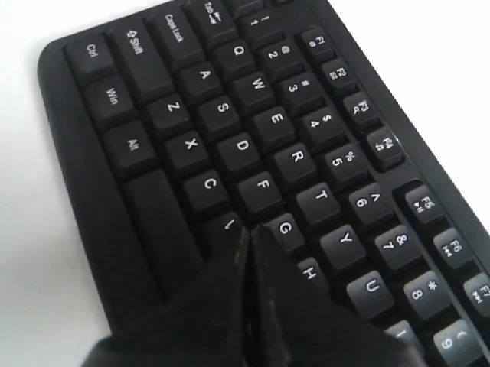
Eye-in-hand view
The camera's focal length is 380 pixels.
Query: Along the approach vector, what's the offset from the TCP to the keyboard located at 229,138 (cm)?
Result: About 5.1 centimeters.
